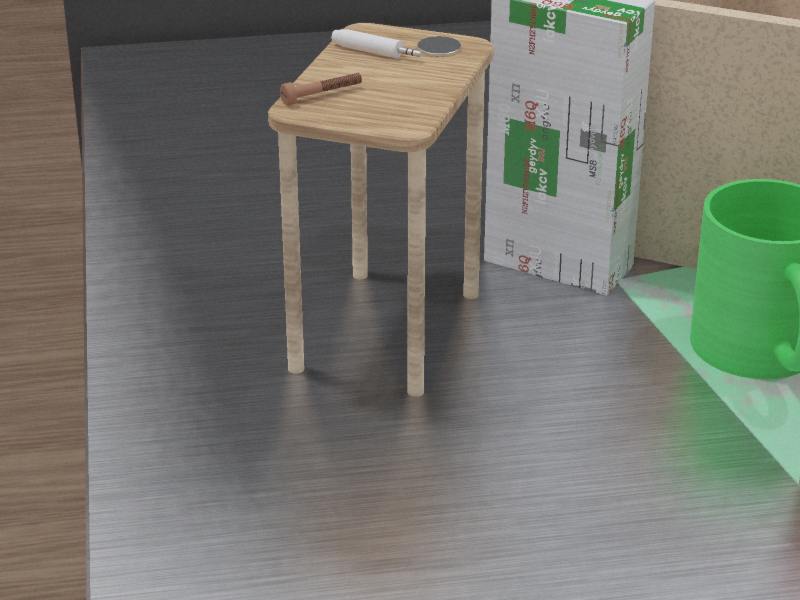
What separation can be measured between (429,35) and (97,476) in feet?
1.017

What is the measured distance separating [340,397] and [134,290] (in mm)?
173

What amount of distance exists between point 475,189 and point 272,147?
256 mm

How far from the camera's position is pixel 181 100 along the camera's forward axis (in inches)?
50.66

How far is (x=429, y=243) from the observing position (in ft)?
3.627

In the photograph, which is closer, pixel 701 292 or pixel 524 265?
pixel 701 292

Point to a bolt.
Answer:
(316, 87)

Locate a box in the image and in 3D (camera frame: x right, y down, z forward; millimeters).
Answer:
(566, 137), at (98, -96, 1011)

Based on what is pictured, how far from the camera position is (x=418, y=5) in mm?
1411

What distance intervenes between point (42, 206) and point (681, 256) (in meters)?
2.132

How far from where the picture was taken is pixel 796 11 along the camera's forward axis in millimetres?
1229

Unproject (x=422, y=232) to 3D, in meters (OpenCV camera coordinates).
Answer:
(0.012, -0.036, 0.906)

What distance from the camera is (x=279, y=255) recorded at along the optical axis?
1.093m

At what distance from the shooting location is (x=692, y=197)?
3.451 ft

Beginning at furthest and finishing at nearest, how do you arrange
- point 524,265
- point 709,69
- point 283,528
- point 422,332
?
point 524,265, point 709,69, point 422,332, point 283,528

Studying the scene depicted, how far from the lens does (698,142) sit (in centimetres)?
103.2

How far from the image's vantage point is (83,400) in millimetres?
2539

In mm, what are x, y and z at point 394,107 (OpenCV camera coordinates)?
(-3, -101, 898)

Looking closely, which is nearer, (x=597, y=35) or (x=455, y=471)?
(x=455, y=471)
